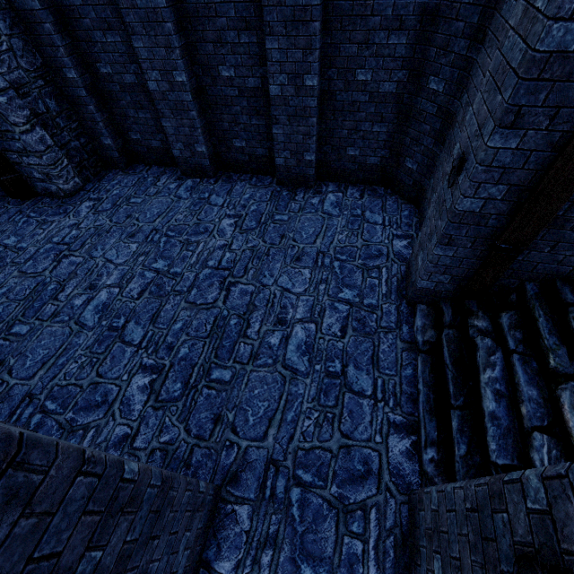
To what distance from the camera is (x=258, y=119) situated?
668 centimetres

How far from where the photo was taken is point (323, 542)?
3.21 meters

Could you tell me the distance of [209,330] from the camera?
493 cm

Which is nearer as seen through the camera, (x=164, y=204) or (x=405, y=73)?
(x=405, y=73)

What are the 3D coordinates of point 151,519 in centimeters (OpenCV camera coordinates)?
(-94, 161, 198)

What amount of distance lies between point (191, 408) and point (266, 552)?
1925mm

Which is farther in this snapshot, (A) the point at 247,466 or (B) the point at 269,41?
(B) the point at 269,41

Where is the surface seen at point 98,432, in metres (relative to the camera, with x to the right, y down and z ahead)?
(-2.64, 2.04, 4.02)

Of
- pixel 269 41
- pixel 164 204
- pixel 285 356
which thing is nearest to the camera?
pixel 285 356

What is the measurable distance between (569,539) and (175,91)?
8.21 metres

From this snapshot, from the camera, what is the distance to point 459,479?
327cm

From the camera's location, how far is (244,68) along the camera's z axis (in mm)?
5938

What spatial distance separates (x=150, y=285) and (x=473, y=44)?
6.75m

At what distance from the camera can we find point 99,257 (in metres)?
6.14

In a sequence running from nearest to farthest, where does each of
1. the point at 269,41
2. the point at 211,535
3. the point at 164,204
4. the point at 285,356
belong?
the point at 211,535
the point at 285,356
the point at 269,41
the point at 164,204

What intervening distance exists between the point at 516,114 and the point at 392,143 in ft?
13.7

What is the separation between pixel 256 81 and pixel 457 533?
7607 millimetres

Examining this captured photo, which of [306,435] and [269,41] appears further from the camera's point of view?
[269,41]

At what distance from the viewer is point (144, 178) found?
26.2 ft

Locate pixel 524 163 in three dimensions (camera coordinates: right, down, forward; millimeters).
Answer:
(2367, -1230, 2863)

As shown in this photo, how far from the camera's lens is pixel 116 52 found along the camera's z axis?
6.27 m

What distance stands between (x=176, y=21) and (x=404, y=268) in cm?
640

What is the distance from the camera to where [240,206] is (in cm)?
701
